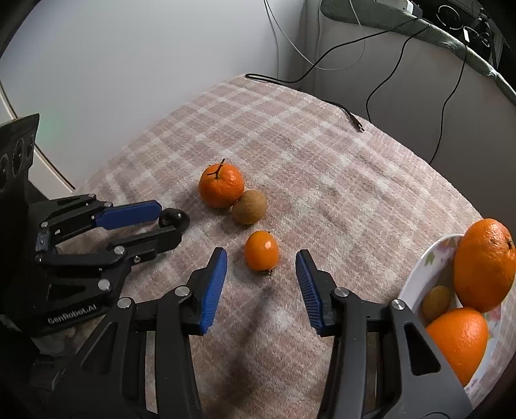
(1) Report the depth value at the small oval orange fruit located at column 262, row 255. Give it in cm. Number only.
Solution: 13
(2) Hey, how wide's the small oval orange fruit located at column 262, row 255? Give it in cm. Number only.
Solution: 2
